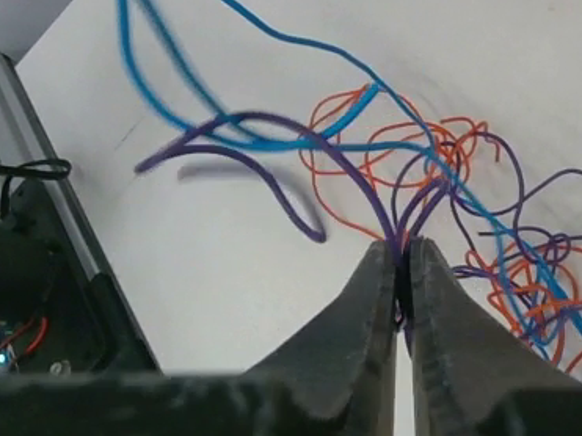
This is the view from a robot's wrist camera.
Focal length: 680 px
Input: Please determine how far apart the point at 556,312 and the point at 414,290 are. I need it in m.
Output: 0.210 m
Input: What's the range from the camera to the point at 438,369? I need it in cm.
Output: 7.8 cm
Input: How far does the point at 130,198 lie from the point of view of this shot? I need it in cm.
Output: 50.3 cm
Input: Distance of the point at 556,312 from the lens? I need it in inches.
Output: 11.5 in
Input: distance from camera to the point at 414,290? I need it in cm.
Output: 10.9 cm
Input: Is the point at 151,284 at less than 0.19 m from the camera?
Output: No
